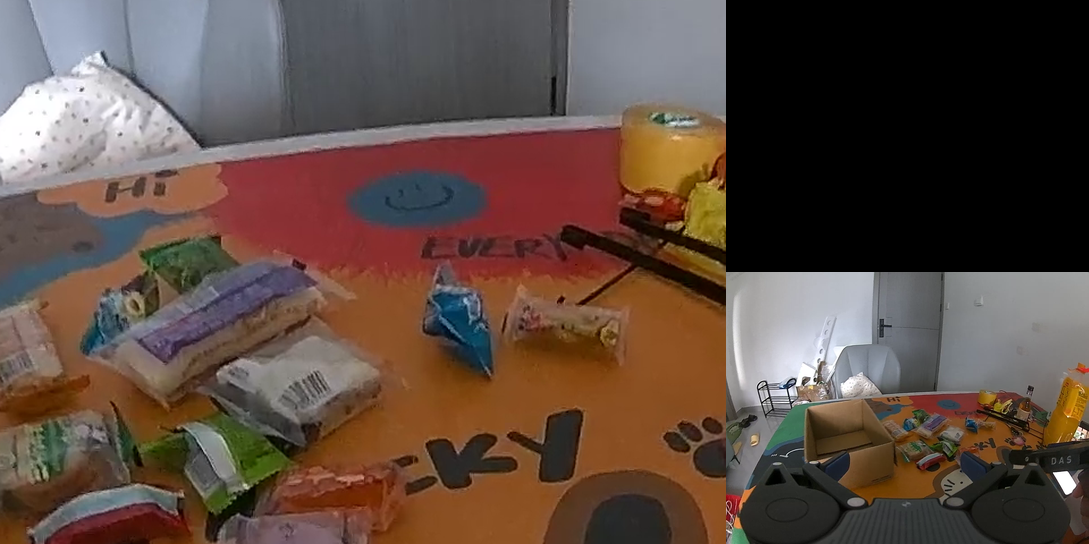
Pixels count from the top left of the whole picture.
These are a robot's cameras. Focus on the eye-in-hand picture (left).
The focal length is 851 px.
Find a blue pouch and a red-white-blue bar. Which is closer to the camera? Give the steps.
Blue pouch: at (457, 320), depth: about 41.1 cm
Red-white-blue bar: at (109, 524), depth: about 34.5 cm
Compare the depths: 34.5 < 41.1
Closer to the camera: red-white-blue bar
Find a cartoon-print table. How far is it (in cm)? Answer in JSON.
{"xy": [495, 455], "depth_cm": 37.4}
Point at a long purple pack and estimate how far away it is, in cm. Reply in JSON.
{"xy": [223, 325], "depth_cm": 42.1}
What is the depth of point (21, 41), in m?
1.104
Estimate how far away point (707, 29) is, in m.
1.172
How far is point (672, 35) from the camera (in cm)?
131.9
